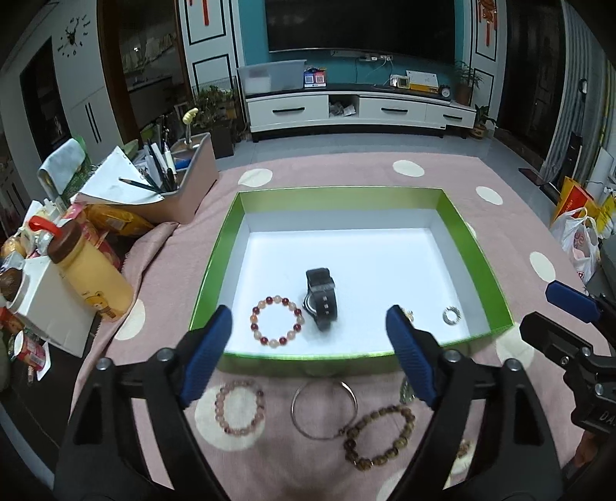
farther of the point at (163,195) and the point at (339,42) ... the point at (339,42)
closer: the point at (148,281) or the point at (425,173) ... the point at (148,281)
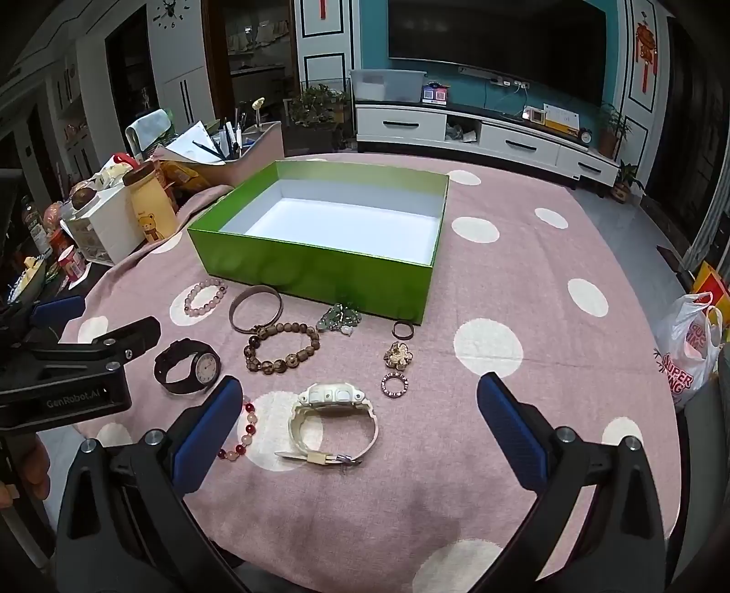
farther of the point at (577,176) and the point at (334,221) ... the point at (577,176)
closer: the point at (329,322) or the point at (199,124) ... the point at (329,322)
